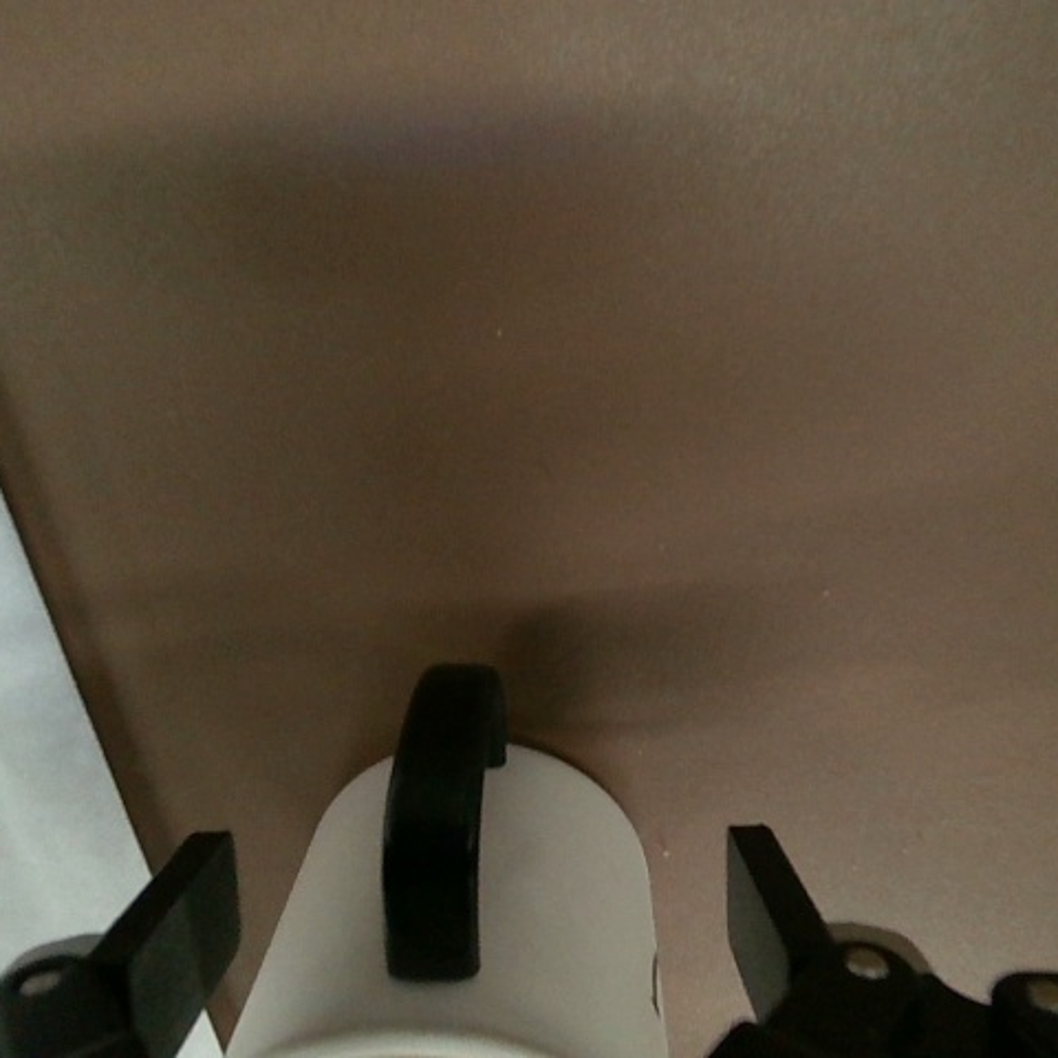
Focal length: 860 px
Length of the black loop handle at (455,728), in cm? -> 5.8 centimeters.
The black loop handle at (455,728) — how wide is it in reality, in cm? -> 1.5 centimeters.
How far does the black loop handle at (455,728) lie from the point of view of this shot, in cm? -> 15.8 centimeters.
